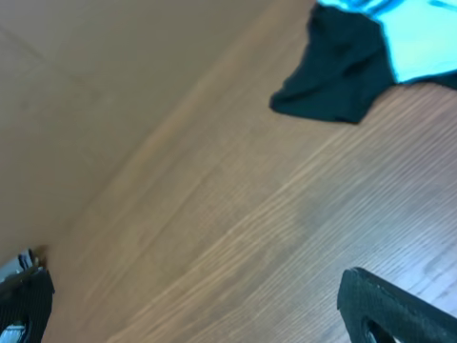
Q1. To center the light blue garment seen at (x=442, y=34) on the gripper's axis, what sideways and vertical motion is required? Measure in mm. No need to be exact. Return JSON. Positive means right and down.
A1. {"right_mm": 253, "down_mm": -67}

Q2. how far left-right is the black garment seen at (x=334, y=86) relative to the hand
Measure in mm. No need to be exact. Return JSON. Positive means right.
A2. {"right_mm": 178}

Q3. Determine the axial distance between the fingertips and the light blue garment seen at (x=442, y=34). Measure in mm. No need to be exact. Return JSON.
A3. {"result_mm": 276}

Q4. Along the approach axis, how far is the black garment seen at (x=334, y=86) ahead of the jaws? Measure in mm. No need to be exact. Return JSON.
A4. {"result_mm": 336}

